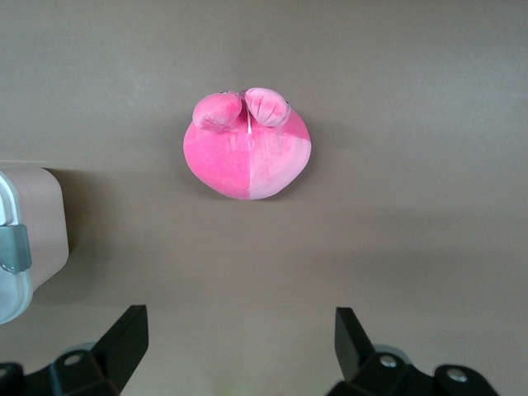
(1) what sideways move puts the gripper in line with the lid at (15, 255) in m?
Solution: 0.324 meters to the left.
(2) Is the toy at (248, 144) beyond where the jaws end up after a 0.5 meters advance along their pointing direction?
Solution: Nope.
(3) In the robot's wrist image, does the tool tip move up or down to aim at the toy at (248, 144)?
Solution: Up.
(4) From the tips of the fingers, how far forward along the approach axis is the lid at (15, 255) in m?
Solution: 0.261 meters.
